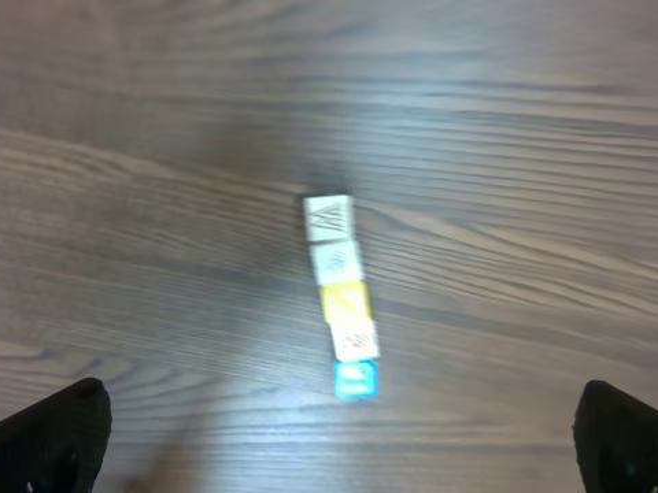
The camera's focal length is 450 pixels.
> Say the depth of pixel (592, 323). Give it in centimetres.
36.3
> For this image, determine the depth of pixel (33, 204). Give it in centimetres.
31.8
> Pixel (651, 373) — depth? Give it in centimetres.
37.8
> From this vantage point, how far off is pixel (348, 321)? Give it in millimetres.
318
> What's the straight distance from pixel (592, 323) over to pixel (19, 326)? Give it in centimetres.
45.5
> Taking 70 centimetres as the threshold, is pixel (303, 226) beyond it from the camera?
nope
